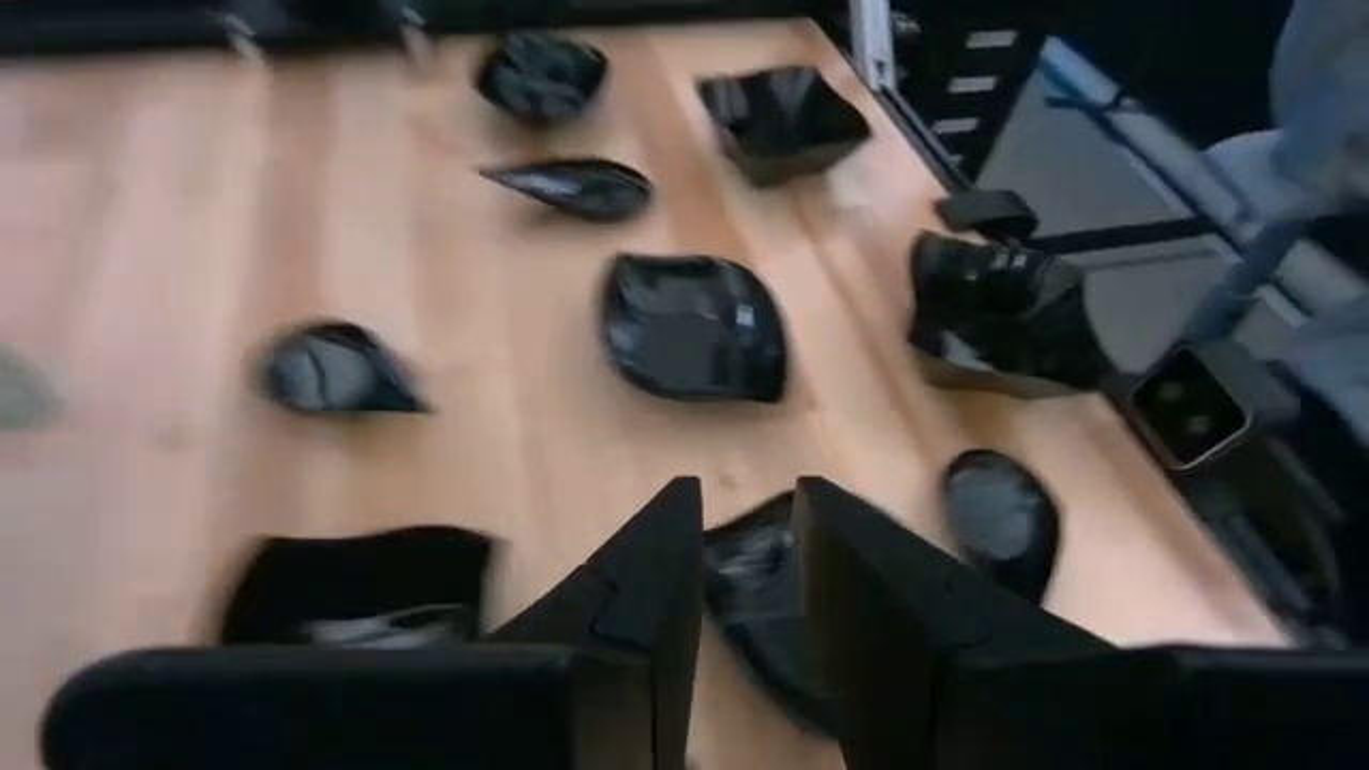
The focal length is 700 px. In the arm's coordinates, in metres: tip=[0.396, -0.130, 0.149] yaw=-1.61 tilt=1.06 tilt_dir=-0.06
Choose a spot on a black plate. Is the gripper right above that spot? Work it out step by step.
Black plate: at (749, 589)
Spot straight below the gripper: (707, 760)
Offset right in the image: about 0.015 m
Offset up in the image: about 0.052 m
Image right, in the arm's axes = (cos(yaw), sin(yaw)) = (cos(-1.61), sin(-1.61)) = (-0.039, -0.999)
Image up, in the arm's axes = (-sin(yaw), cos(yaw)) = (0.999, -0.039)
Move = offset right * image right + offset up * image up = 0.015 * (-0.039, -0.999) + 0.052 * (0.999, -0.039) = (0.051, -0.017) m
Target = tip + move = (0.396, -0.130) + (0.051, -0.017) = (0.447, -0.147) m
Distance to move = sqrt(0.051^2 + (-0.017)^2) = 0.054 m
Lined up (within 0.02 m)? 0.054 >= 0.02, so no
